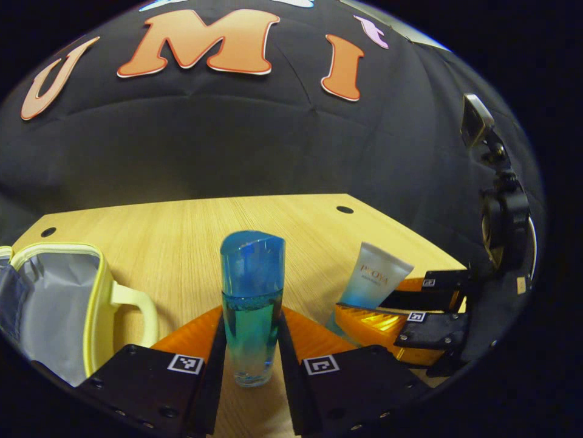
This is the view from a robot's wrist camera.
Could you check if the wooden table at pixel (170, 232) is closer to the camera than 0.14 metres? No
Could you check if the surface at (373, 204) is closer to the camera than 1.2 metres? Yes
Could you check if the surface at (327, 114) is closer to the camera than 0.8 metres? Yes
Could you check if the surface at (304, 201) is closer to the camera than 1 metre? Yes
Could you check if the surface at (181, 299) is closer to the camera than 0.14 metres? No
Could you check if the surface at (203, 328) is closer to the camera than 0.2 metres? Yes
